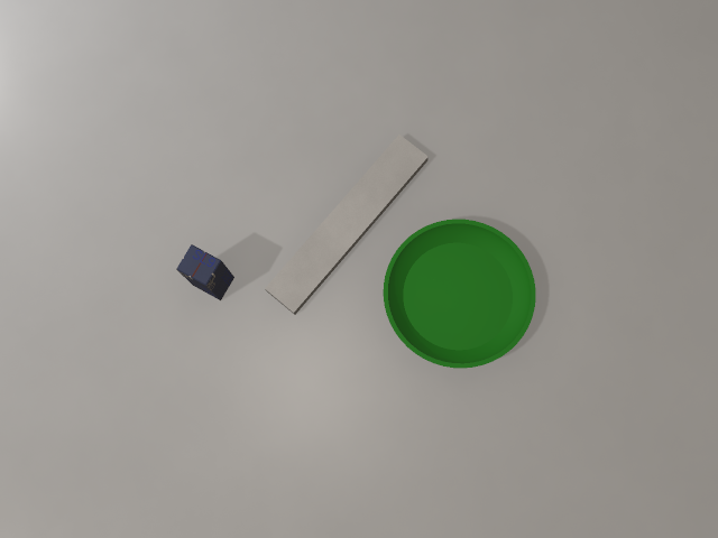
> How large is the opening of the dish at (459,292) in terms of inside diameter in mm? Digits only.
106
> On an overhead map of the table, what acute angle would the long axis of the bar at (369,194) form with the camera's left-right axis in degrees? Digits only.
50
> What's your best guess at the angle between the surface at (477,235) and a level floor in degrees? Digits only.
47
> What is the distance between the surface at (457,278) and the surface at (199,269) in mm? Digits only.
193
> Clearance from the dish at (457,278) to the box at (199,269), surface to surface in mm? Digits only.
114
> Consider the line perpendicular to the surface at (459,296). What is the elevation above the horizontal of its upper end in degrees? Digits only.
90
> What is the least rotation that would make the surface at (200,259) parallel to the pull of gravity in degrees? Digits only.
90
